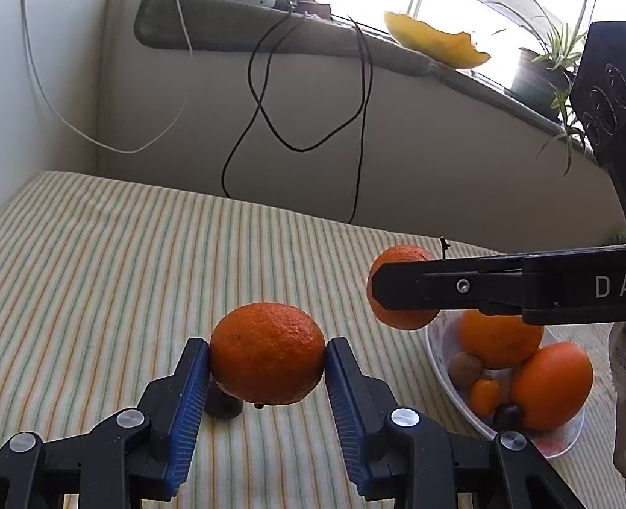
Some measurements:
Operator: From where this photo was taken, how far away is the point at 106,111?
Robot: 44.8 centimeters
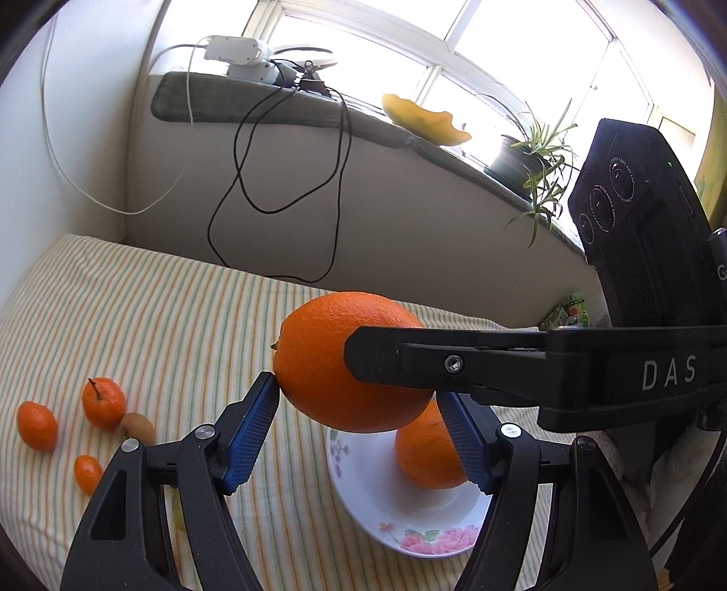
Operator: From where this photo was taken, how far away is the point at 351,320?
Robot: 10.7 centimeters
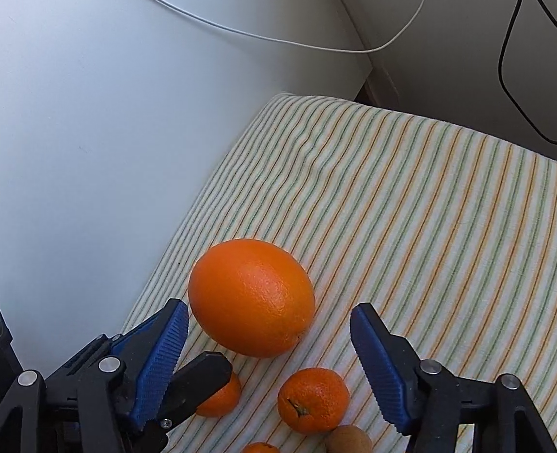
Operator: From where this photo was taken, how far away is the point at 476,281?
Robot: 12.5 centimeters
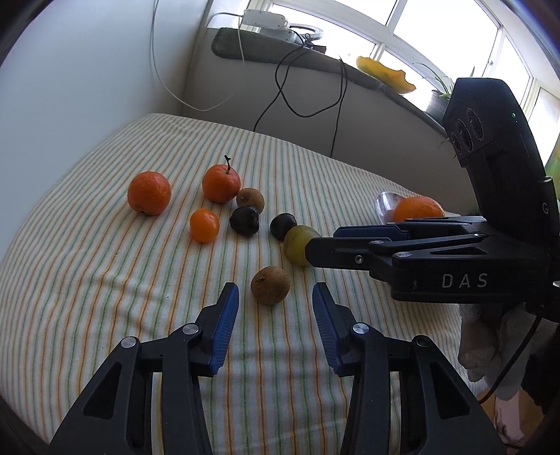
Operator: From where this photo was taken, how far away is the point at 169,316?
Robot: 11.3 centimeters
